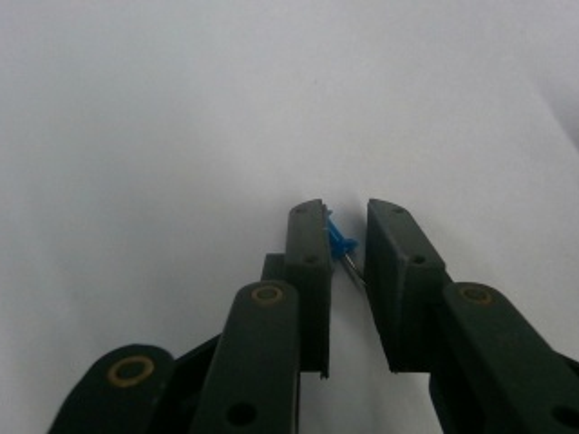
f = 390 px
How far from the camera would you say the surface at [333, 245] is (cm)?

10.1 centimeters.

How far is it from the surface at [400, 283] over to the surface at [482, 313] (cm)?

1.5 centimeters.

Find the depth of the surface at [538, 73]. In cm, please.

11.5 centimeters.

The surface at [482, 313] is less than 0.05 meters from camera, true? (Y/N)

N.

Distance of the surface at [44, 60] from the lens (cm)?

12.7 centimeters.

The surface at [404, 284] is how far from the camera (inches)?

2.8 inches.

